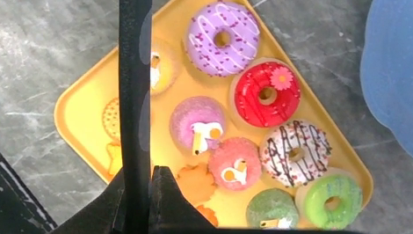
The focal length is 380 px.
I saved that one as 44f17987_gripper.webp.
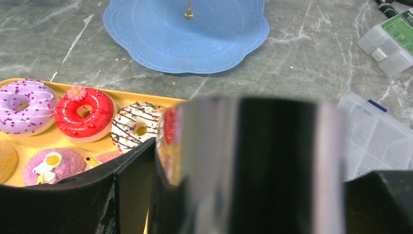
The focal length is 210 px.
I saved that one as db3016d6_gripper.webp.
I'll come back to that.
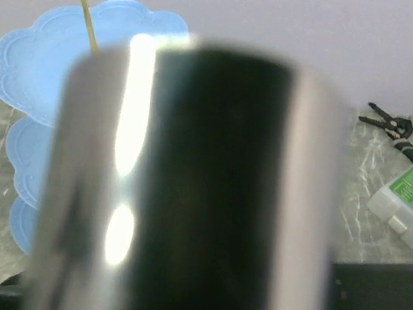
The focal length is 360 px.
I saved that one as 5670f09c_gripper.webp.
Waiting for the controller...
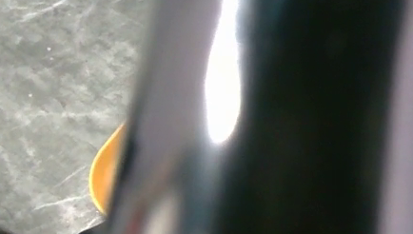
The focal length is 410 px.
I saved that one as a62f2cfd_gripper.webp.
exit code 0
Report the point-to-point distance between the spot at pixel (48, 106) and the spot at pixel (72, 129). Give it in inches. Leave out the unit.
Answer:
1.3
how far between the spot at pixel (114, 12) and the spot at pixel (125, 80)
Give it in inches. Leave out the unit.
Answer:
2.8
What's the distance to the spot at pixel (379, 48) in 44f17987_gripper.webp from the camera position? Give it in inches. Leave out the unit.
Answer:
15.7
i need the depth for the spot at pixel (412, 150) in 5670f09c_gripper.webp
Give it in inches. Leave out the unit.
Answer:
20.7
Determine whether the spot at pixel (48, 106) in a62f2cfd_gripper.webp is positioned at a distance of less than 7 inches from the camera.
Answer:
no
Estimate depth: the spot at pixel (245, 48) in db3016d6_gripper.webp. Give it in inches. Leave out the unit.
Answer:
13.0
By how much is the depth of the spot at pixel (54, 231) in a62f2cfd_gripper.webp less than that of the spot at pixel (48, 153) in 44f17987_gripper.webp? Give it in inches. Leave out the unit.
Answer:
2.2
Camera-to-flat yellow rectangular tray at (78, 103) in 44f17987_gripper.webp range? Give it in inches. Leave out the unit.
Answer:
14.6
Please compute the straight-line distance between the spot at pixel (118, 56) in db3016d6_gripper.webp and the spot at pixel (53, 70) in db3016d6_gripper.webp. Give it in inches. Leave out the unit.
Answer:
3.5
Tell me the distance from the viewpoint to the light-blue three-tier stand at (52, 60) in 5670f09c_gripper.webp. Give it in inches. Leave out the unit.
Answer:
11.1
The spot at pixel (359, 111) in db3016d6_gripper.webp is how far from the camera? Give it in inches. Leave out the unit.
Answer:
11.0
